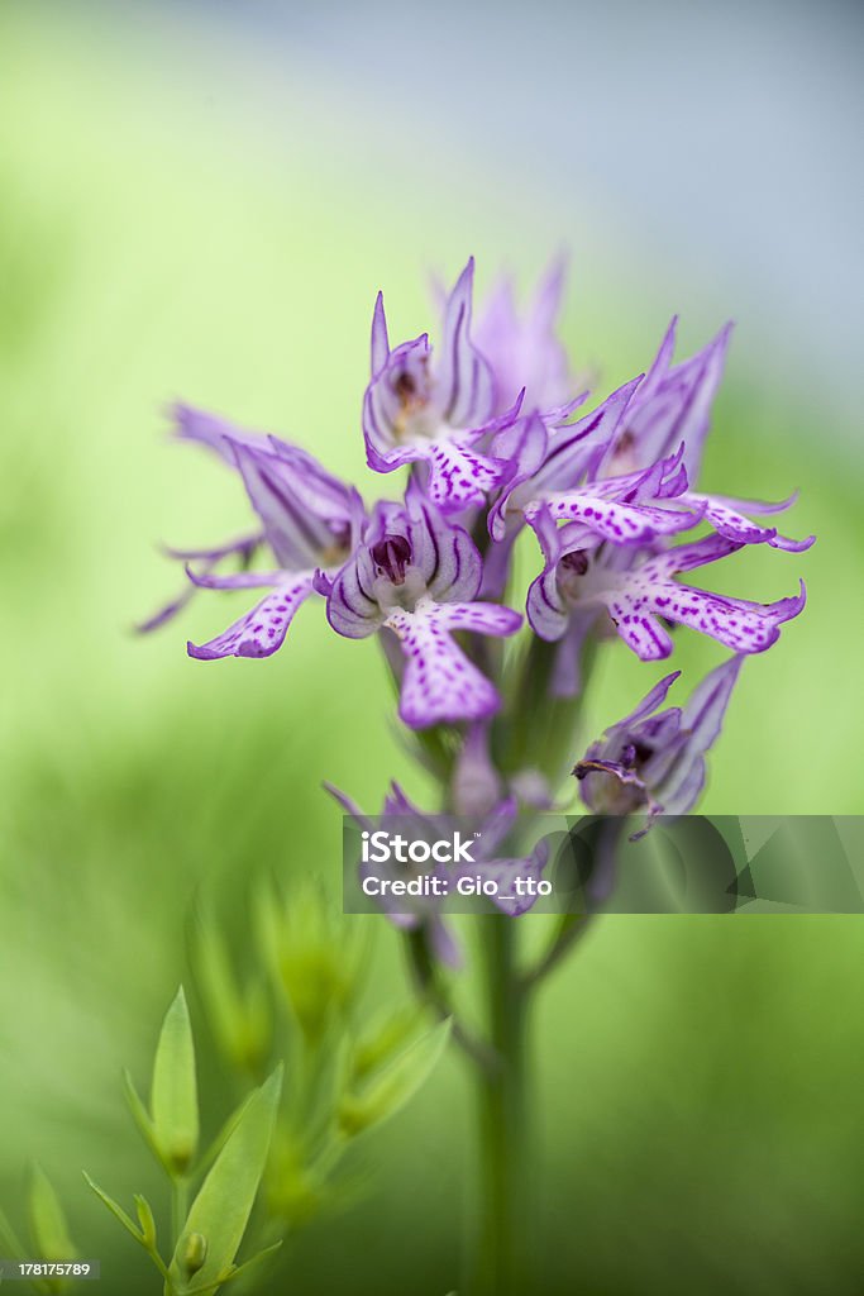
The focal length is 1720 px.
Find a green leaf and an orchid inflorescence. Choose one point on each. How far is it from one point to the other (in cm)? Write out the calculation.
Green leaf: at (175, 1089), depth: about 9.0 cm
Orchid inflorescence: at (471, 525), depth: about 9.4 cm
Difference across the image: about 3.3 cm
Depth difference = 9.4 - 9.0 = 0.4 cm
Distance = sqrt(difference across the image^2 + depth difference^2) = sqrt(3.3^2 + 0.4^2) = 3.3 cm
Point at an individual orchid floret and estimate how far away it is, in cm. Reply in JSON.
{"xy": [647, 594], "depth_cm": 9.3}
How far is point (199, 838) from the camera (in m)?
0.129
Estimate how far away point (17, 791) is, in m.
0.128
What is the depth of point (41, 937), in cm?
12.3
